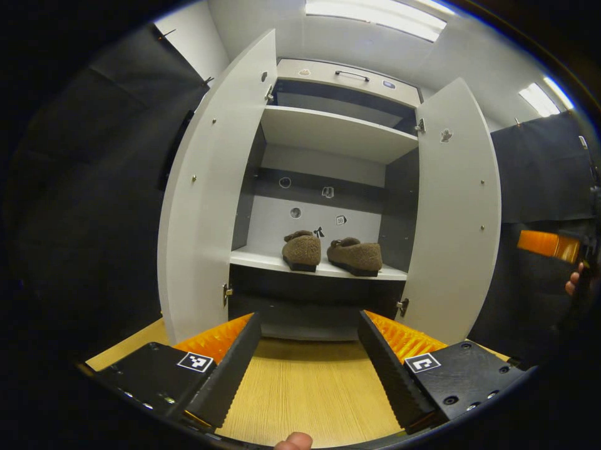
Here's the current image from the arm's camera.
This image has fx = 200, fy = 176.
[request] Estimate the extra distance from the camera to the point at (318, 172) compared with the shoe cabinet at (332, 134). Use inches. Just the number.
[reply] 6.4
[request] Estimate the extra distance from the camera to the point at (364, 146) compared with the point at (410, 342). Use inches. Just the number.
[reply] 21.0
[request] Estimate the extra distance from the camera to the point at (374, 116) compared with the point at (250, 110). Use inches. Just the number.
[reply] 10.8
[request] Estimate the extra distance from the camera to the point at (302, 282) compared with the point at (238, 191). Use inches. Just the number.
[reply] 11.3
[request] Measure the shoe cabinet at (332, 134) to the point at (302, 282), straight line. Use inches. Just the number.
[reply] 23.8
